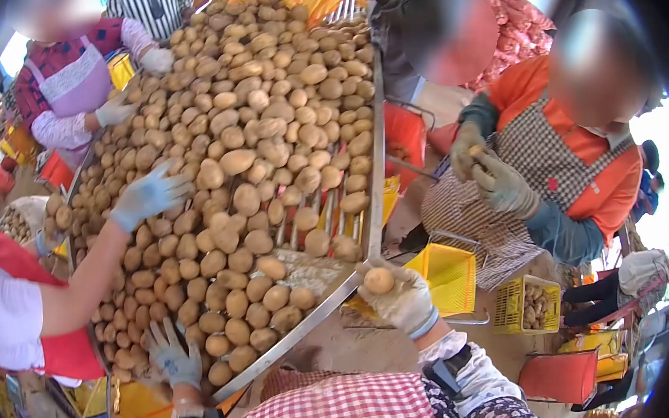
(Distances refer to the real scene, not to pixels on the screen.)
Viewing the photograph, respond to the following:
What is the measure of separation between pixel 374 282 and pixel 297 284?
0.192m

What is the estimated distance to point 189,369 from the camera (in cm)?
33.4

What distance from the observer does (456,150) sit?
0.430 m

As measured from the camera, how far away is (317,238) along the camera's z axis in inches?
19.89

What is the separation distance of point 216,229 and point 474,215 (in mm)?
673

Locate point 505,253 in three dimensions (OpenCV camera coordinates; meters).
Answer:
(0.506, 0.122, 0.579)

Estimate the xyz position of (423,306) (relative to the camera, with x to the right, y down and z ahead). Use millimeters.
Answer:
(143, 152, 346)

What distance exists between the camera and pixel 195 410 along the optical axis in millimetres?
263

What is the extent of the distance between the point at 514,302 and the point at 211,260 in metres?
1.551

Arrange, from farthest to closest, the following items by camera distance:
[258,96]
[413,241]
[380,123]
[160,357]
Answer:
[413,241], [380,123], [258,96], [160,357]

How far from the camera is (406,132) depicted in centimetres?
102.8

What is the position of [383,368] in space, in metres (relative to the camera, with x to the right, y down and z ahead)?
(0.275, 0.829, 1.055)

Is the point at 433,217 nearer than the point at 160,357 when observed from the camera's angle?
No

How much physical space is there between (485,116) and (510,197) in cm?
24.5

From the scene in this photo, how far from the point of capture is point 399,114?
0.952 metres

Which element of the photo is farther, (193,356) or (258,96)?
(258,96)

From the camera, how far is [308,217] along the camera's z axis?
21.46 inches

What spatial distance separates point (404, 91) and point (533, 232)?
0.760 metres

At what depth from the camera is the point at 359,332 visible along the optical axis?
44.25 inches

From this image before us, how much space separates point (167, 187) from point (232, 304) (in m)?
0.271

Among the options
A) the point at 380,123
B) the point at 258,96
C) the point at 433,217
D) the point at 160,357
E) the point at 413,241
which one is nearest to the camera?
the point at 160,357

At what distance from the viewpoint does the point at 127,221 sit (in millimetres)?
348
